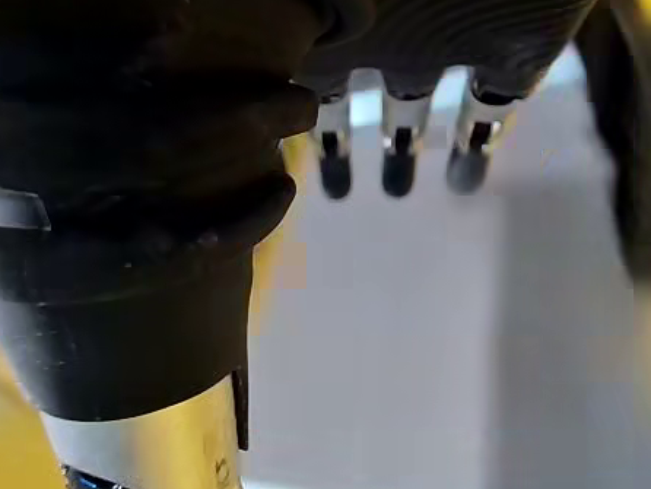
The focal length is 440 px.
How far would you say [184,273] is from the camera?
0.07 meters

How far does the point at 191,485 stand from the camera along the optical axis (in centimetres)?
8.7

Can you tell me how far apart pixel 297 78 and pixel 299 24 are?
42 mm

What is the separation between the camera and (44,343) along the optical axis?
0.07m

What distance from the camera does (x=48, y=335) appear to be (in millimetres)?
68

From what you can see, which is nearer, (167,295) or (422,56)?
(167,295)

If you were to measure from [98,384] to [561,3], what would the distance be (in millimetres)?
107

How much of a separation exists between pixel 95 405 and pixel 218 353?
0.02 m

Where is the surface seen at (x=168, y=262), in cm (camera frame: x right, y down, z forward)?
(-2.1, 0.3, 6.2)

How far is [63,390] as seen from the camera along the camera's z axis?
72mm

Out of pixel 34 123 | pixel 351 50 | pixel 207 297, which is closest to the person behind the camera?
pixel 34 123

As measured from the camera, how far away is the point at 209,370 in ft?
0.26

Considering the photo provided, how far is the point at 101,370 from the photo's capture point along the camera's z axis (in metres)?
0.07

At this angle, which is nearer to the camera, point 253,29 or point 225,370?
point 253,29

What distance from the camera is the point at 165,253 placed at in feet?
0.20

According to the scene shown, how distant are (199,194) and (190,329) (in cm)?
2.3

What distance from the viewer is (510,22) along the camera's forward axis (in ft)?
0.29

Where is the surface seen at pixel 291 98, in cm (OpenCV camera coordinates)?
(-0.5, -2.3, 7.0)

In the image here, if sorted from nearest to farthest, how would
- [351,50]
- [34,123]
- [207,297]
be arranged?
[34,123] → [207,297] → [351,50]

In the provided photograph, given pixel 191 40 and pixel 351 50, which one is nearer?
pixel 191 40

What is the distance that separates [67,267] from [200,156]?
0.02 meters

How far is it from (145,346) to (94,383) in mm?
10

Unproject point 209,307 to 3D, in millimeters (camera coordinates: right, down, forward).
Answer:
(-19, 10, 74)
